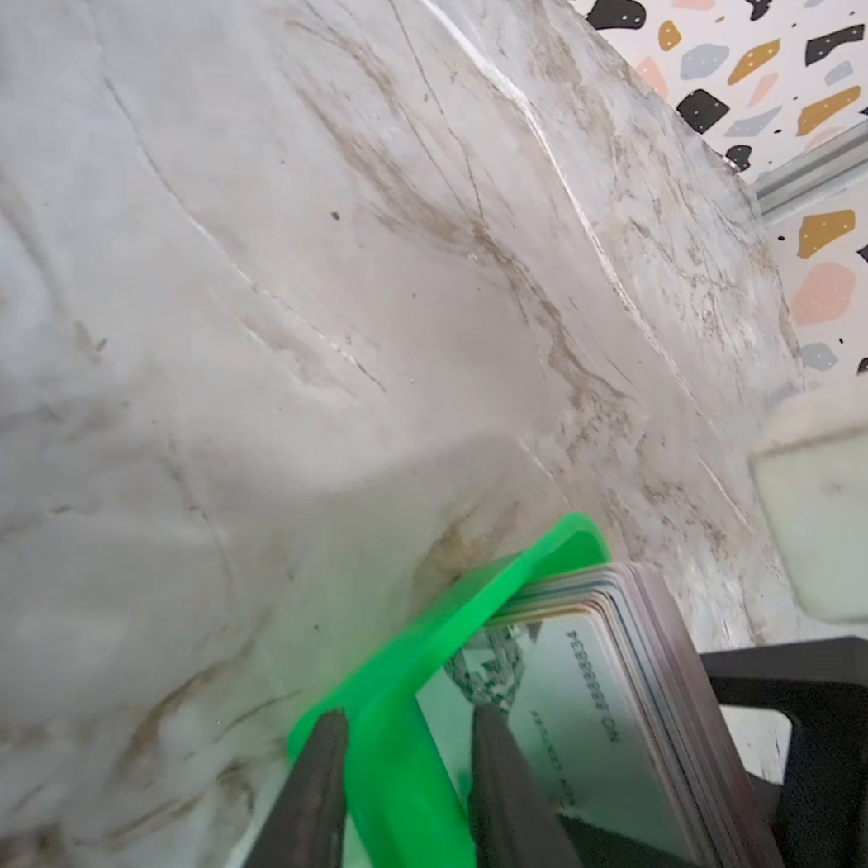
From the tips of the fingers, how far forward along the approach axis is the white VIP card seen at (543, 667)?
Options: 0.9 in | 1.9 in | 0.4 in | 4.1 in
0.9 in
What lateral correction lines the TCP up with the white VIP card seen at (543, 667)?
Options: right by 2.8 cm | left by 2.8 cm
right by 2.8 cm
